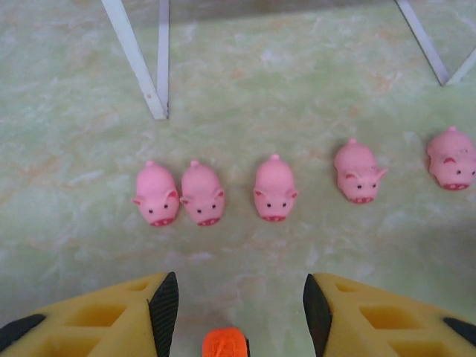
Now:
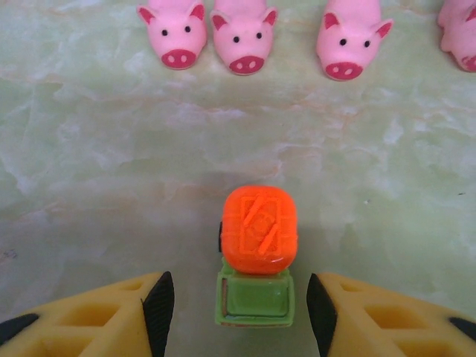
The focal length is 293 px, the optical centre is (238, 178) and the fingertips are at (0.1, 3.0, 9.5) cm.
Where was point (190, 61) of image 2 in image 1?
[170, 221]
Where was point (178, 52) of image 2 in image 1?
[161, 220]
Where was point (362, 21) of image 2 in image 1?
[279, 191]
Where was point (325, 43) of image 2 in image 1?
[258, 204]
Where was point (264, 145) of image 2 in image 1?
[227, 278]
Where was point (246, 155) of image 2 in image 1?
[215, 288]
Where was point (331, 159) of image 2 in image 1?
[272, 283]
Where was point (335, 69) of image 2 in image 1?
[267, 218]
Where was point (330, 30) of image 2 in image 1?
[260, 197]
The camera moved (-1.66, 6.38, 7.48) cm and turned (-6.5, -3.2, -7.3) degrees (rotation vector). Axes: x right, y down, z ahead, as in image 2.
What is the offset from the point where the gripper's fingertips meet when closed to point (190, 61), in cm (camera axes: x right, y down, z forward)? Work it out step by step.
Match in image 1: (170, 221)
Lens distortion: small
Without the rotation = (170, 221) rotated by (6.5, 3.2, 7.3) degrees = (185, 179)
Disparity in y = 179 - 61 = 118 px
Pixels from centre = 179 - 178 = 1 px
Depth = (focal length * move down - pixels from centre * move ahead) / disparity = (293 * 6.38 - 1 * 7.48) / 118 = (1869.34 - 7.48) / 118 = 1861.86 / 118 = 15.8 cm
Right of the camera = (x - centre x) * depth / focal length = (190 - 238) * 15.8 / 293 = -2.6 cm
Down from the camera = (y - centre y) * depth / focal length = (61 - 178) * 15.8 / 293 = -6.3 cm
Offset = (right, down, depth) - fingertips = (-2.6, -6.3, 15.8) - (0.1, 3.0, 9.5) = (-2.7, -9.3, 6.3) cm
Is that point where the fingertips would close? no
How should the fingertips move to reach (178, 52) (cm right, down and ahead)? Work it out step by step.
Match in image 1: (161, 220)
Lens distortion: small
Without the rotation = (161, 220) rotated by (6.5, 3.2, 7.3) degrees = (176, 177)
Disparity in y = 177 - 52 = 125 px
Pixels from centre = 177 - 178 = -1 px
Depth = (focal length * move down - pixels from centre * move ahead) / disparity = (293 * 6.38 - (-1) * 7.48) / 125 = (1869.34 - (-7.48)) / 125 = 1876.82 / 125 = 15.0 cm
Right of the camera = (x - centre x) * depth / focal length = (178 - 238) * 15.0 / 293 = -3.1 cm
Down from the camera = (y - centre y) * depth / focal length = (52 - 178) * 15.0 / 293 = -6.5 cm
Offset = (right, down, depth) - fingertips = (-3.1, -6.5, 15.0) - (0.1, 3.0, 9.5) = (-3.2, -9.5, 5.5) cm
Is that point where the fingertips would close? no
